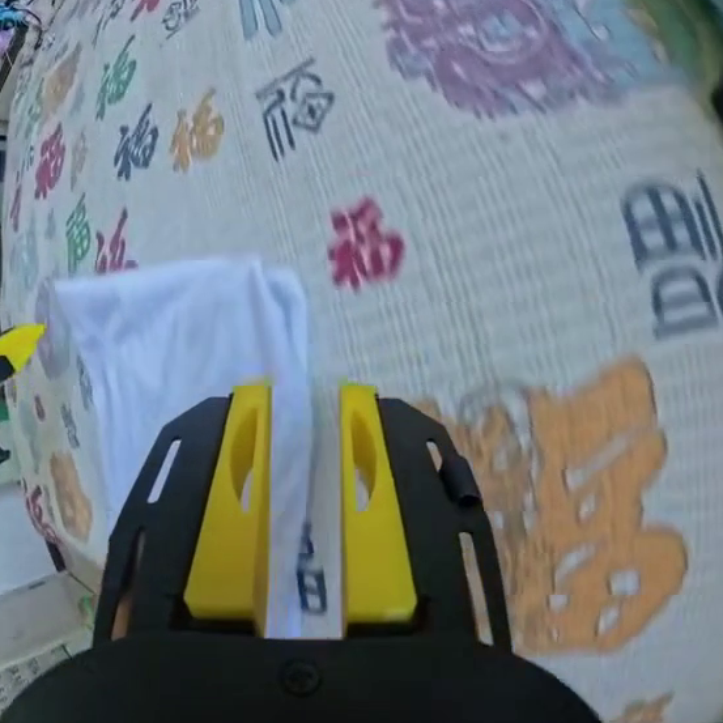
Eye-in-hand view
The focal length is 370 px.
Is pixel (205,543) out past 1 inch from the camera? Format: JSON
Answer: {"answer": true}
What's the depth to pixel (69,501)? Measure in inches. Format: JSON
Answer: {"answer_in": 19.0}
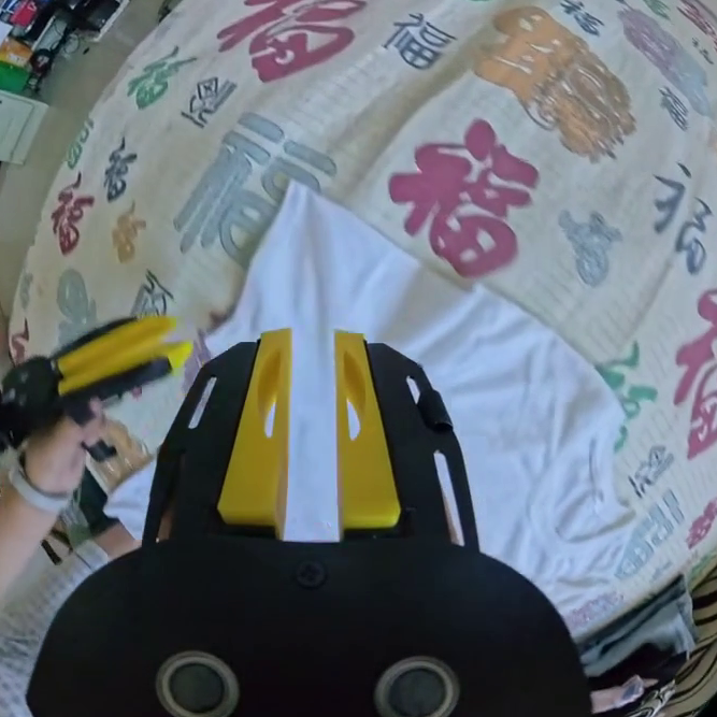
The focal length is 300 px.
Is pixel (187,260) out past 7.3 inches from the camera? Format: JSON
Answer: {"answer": true}
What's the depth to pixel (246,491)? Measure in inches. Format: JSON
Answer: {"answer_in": 2.4}
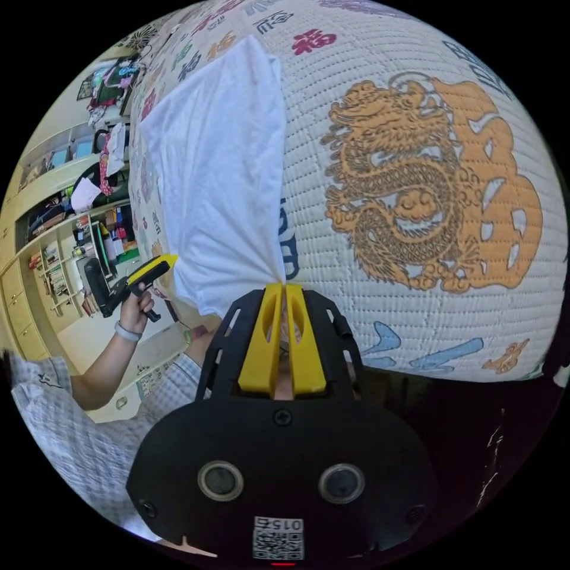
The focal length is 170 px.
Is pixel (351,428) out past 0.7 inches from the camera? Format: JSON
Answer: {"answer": true}
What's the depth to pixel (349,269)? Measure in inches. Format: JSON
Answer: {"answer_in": 5.7}
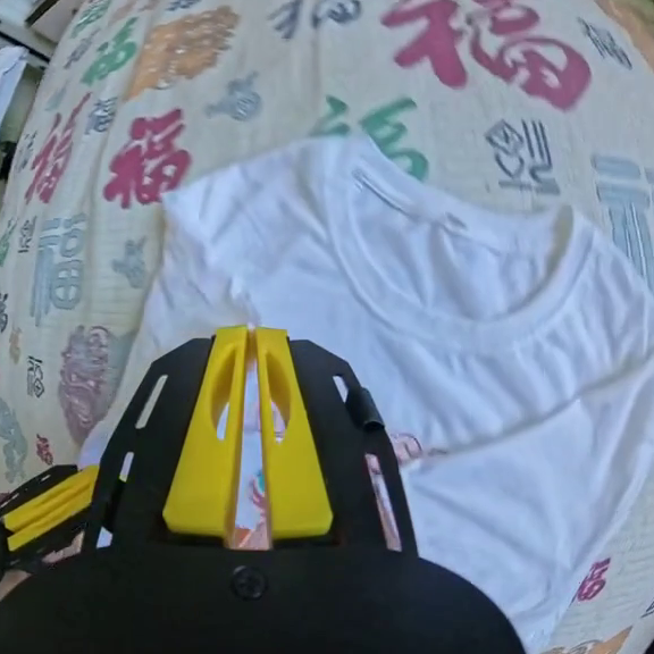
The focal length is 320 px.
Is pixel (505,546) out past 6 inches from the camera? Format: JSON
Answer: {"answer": true}
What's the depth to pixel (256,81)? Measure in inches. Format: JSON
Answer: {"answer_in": 10.6}
